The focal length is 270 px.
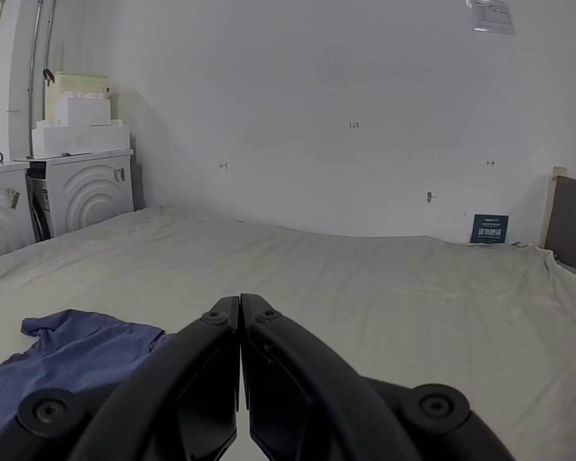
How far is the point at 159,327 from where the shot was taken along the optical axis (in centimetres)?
52.8

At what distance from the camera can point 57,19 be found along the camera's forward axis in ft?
3.58

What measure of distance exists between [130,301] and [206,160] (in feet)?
3.06

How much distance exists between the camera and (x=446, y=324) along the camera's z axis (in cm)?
55.3

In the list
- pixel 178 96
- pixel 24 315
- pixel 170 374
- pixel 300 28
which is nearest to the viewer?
pixel 170 374

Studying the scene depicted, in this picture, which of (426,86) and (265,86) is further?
(265,86)

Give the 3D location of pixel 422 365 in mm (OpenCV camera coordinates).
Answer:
(264, 266, 456)

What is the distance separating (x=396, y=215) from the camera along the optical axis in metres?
1.12

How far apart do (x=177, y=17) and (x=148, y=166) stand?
3.066 ft

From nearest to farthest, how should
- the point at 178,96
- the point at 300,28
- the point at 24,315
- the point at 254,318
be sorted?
the point at 254,318 < the point at 24,315 < the point at 300,28 < the point at 178,96

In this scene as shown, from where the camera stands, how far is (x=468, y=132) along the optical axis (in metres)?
0.92

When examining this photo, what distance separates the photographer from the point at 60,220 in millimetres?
983

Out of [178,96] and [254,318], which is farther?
[178,96]

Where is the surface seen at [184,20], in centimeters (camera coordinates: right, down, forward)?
(-55.0, -115.9, 111.4)

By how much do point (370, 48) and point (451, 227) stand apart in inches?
32.42

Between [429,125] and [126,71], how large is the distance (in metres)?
1.80

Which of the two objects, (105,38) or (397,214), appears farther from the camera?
(105,38)

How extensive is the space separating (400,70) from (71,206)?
1.63 m

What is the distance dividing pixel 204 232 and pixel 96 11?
208.1 centimetres

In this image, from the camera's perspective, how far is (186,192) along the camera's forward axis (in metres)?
1.44

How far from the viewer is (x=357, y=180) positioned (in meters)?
1.13

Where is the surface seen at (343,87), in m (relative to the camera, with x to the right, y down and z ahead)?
(0.253, -0.584, 1.018)

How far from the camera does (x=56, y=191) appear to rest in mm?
935
